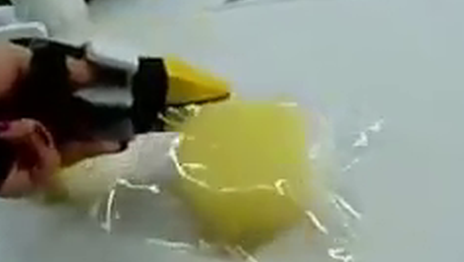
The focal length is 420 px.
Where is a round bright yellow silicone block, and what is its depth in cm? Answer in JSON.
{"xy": [242, 150], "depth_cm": 23.0}
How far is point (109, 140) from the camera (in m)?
0.26
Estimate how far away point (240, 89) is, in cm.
35.8
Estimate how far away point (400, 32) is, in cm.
34.0
